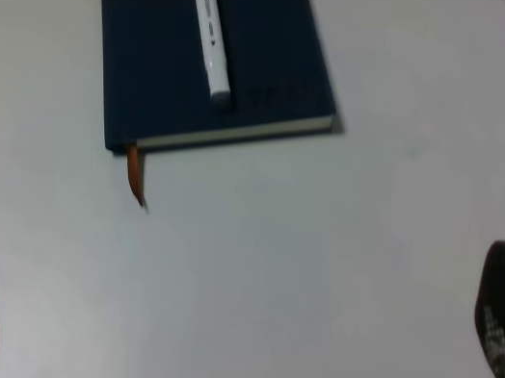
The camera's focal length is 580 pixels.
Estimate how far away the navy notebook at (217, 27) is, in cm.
42.5
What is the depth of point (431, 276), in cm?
35.0
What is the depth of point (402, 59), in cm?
43.3
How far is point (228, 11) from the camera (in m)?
0.436
